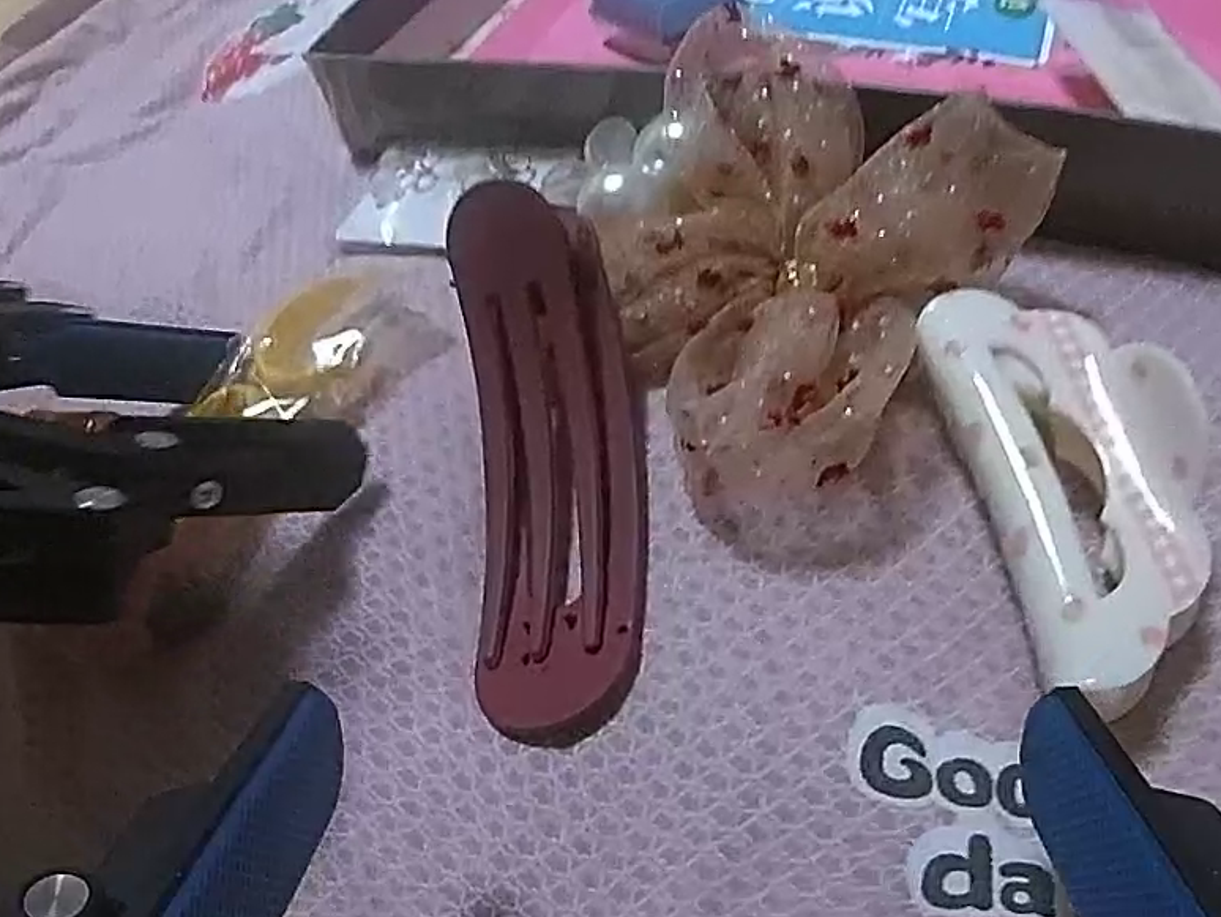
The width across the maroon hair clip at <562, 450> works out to 3.1 centimeters.
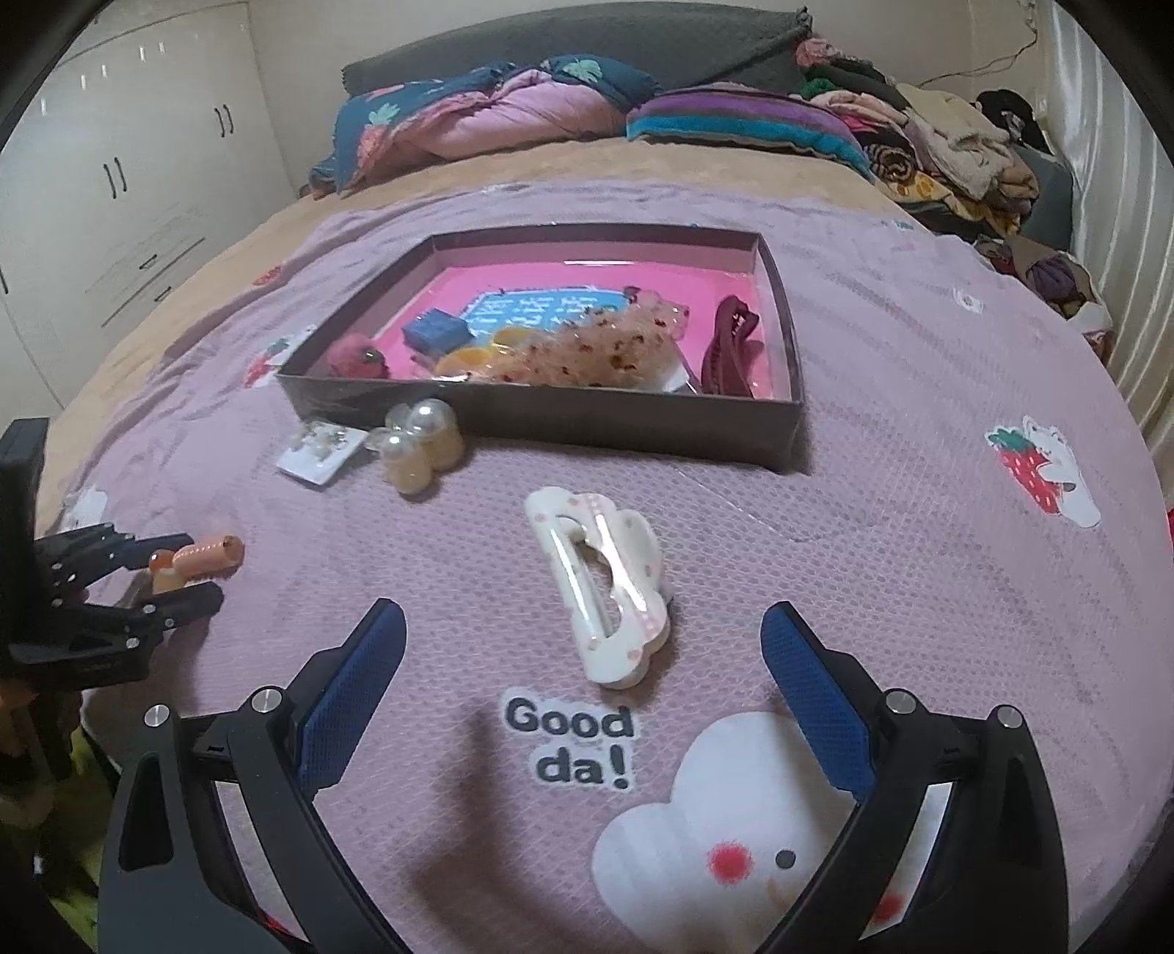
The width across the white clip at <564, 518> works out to 3.5 centimeters.
